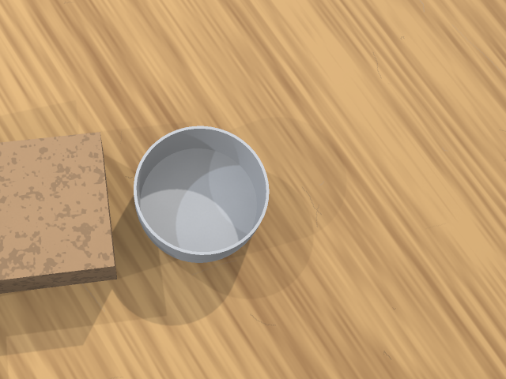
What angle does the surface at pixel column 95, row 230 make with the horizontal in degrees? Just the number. 0
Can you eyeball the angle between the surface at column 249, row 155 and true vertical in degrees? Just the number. 2
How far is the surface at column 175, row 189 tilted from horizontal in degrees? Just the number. 0
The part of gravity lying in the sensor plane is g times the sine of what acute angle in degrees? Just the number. 20
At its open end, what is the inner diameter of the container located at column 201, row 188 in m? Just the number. 0.06
